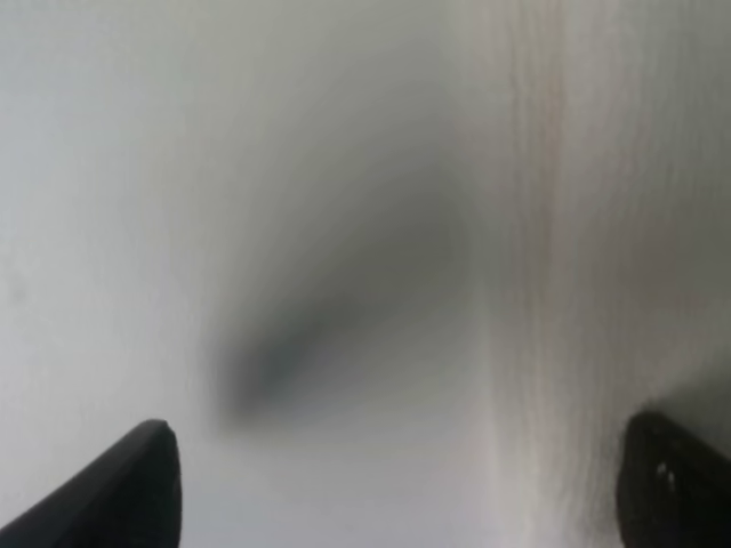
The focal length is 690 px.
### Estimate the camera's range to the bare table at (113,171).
It's 4.5 inches away.

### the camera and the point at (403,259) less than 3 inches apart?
No.

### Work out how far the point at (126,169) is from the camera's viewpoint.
Depth: 4.5 inches.

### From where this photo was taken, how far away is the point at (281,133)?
Roughly 4.3 inches.

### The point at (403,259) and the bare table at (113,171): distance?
My estimate is 2.0 inches.

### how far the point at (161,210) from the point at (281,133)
Roughly 1.0 inches.

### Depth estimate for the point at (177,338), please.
About 4.9 inches from the camera.

